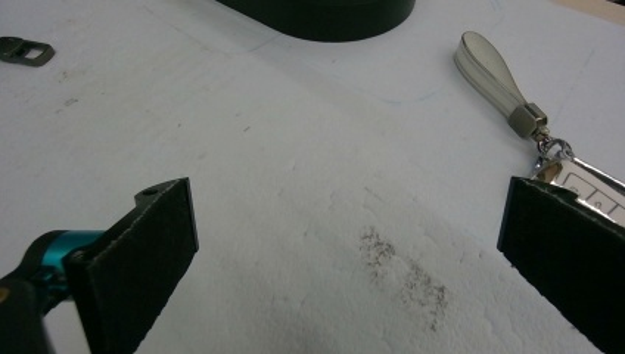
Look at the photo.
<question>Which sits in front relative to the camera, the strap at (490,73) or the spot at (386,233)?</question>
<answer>Of the strap at (490,73) and the spot at (386,233), nearest the camera position is the spot at (386,233).</answer>
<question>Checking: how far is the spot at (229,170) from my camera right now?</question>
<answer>The camera is separated from the spot at (229,170) by 186 mm.</answer>
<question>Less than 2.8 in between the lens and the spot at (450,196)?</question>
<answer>No</answer>
